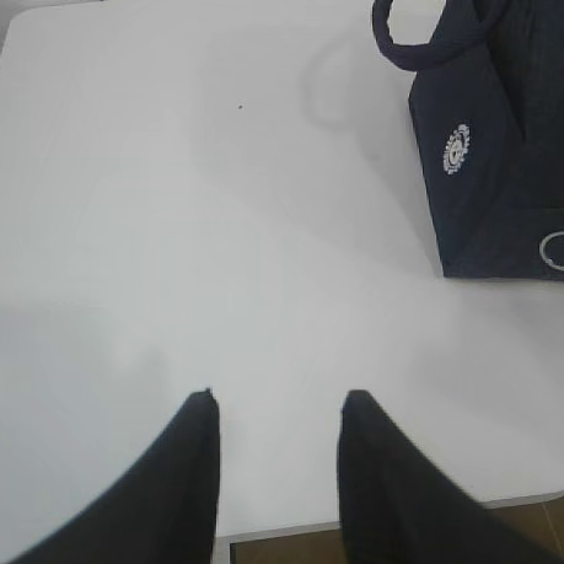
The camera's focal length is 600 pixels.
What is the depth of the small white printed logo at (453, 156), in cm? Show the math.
Physical size ≈ 3.9 cm
Opposite edges: (447, 174), (465, 126)
Size in the image = √((465 - 447)² + (174 - 126)²) = 51 px
Depth = focal length × physical size / size in the image = 600 × 3.9 / 51 = 45.9 cm
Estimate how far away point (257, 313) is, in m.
0.440
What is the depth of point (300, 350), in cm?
42.1
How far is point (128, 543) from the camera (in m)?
0.069
